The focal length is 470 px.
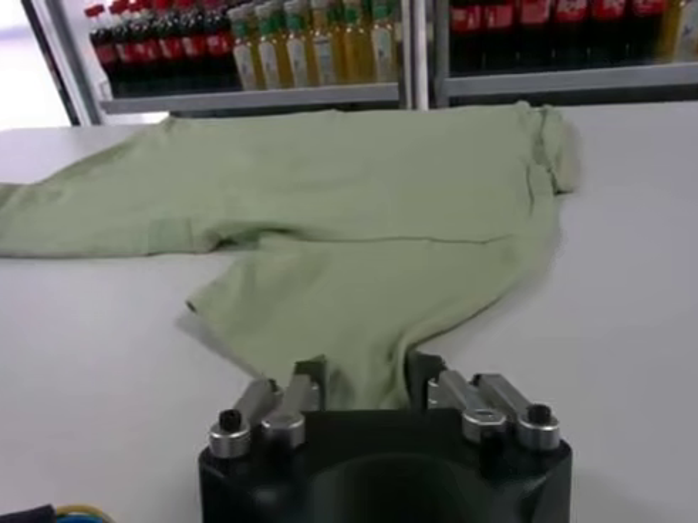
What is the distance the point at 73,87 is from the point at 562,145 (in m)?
2.304

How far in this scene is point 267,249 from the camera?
35.1cm

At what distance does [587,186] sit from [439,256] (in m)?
0.161

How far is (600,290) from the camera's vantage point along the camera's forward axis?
273mm

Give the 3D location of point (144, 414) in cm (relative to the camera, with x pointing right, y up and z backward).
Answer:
(-10.3, -7.7, -23.7)

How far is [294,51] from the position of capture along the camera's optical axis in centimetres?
114.8

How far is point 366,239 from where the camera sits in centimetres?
34.9

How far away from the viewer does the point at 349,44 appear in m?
1.110

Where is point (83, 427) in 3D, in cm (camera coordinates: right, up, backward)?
(-13.2, -8.2, -23.4)

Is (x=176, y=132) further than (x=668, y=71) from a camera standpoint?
No

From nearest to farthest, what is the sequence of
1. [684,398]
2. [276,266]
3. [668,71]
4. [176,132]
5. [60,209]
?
[684,398], [276,266], [60,209], [176,132], [668,71]

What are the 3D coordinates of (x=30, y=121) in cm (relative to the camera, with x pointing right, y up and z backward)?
(-156.7, 68.8, -234.1)

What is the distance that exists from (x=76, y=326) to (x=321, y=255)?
167 mm

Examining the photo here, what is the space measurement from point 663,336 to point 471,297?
9.9 centimetres

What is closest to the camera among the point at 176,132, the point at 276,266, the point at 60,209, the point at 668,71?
the point at 276,266

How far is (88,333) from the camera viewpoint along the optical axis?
30.0cm

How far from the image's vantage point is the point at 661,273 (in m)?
0.278

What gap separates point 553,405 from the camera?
0.210 m

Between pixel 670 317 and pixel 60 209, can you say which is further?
pixel 60 209

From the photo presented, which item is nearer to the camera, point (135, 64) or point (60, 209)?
point (60, 209)

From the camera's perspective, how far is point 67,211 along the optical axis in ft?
1.527

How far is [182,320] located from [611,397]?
0.797 ft
